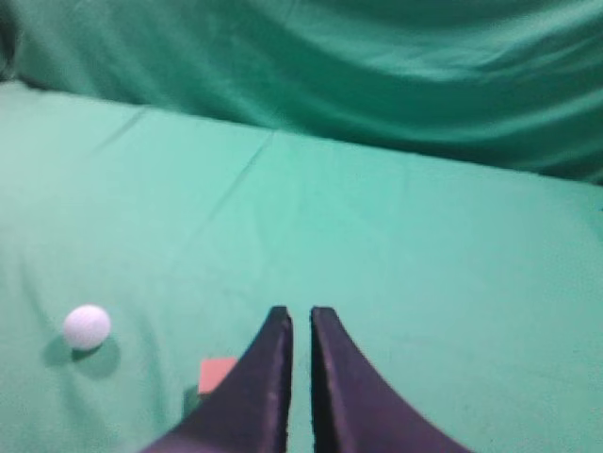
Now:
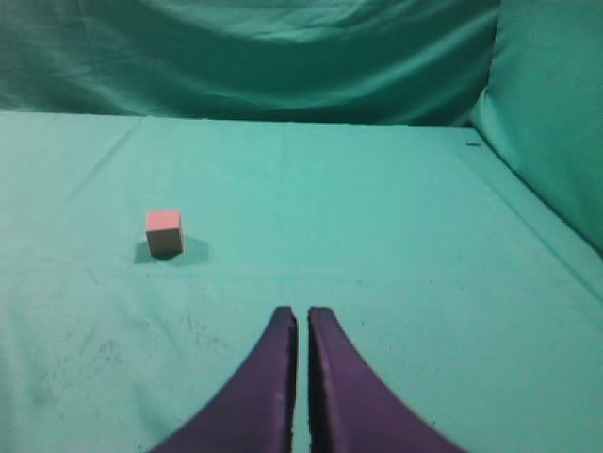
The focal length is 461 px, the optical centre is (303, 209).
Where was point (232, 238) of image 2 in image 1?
[343, 286]
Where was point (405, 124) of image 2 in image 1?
[534, 172]
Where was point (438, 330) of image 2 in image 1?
[530, 435]
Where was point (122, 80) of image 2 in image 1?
[259, 95]
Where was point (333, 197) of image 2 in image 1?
[444, 255]
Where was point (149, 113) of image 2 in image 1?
[279, 127]
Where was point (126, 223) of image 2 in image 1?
[253, 252]
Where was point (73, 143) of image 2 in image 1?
[211, 153]
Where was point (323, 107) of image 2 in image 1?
[448, 142]
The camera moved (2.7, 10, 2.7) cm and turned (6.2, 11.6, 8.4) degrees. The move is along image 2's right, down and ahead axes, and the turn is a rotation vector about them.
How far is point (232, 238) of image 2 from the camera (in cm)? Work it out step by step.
Same point in image 1: (343, 286)
Lens distortion: small
With the camera's turn undone = (343, 286) rotated by (-6.2, -11.6, -8.4) degrees = (264, 338)
Shift in y = 338 - 238 = 100 px
Pixels from centre = 338 - 209 = 129 px
Depth = (focal length * move down - pixels from centre * move ahead) / shift = (461 * 10 - 129 * 2.7) / 100 = (4610 - 348.3) / 100 = 4261.7 / 100 = 42.6 cm
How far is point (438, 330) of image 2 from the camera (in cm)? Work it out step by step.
Same point in image 1: (530, 435)
Lens distortion: small
With the camera's turn undone = (530, 435) rotated by (-6.2, -11.6, -8.4) degrees = (465, 449)
Shift in y = 449 - 330 = 119 px
Pixels from centre = 449 - 209 = 240 px
Depth = (focal length * move down - pixels from centre * move ahead) / shift = (461 * 10 - 240 * 2.7) / 119 = (4610 - 648) / 119 = 3962 / 119 = 33.3 cm
